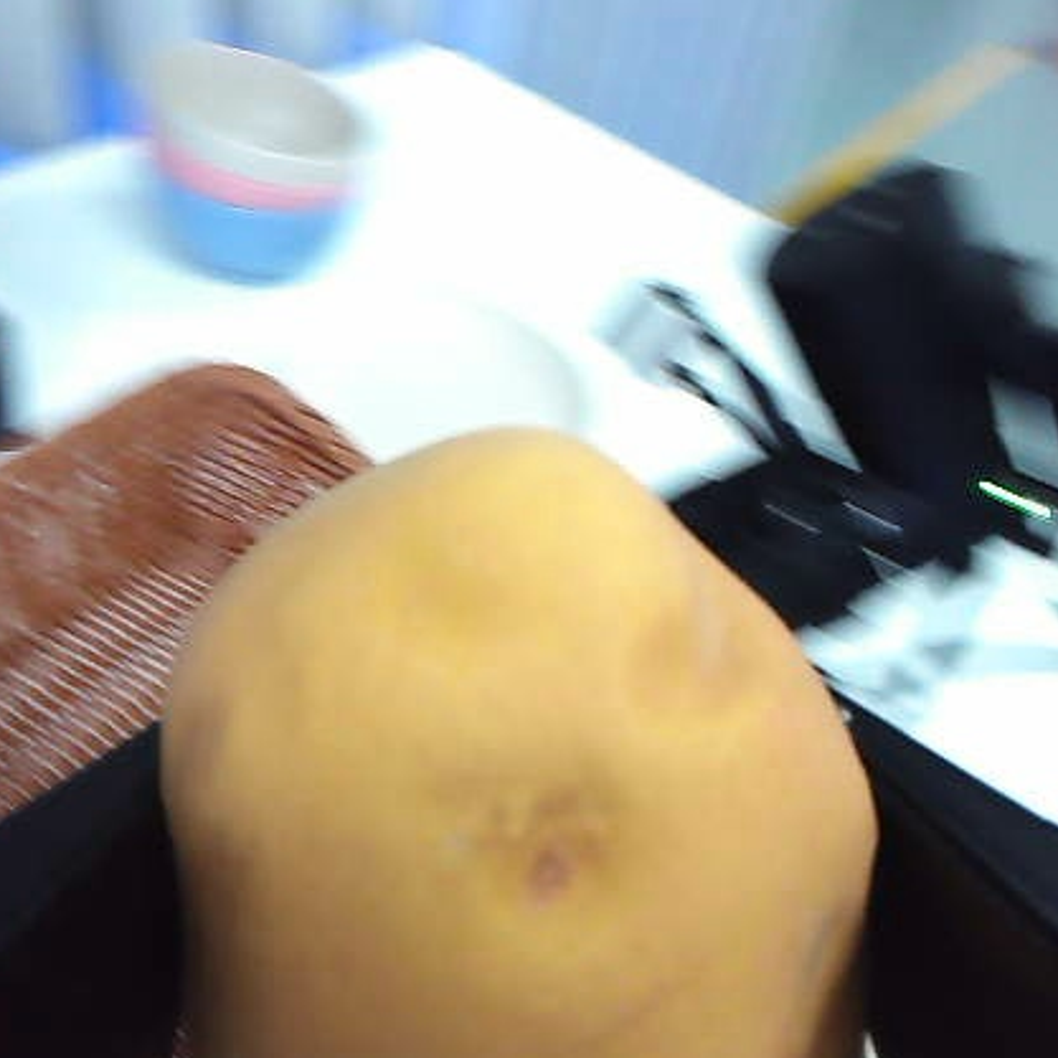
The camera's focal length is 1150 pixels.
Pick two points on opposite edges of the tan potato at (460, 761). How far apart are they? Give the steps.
Actual size ≈ 5.8 cm
Endpoints: (163, 761), (858, 761)
Size in pixels = 858 − 163 = 695 px
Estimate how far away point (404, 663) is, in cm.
8.2
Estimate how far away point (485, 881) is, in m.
0.078
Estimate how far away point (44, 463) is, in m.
0.475
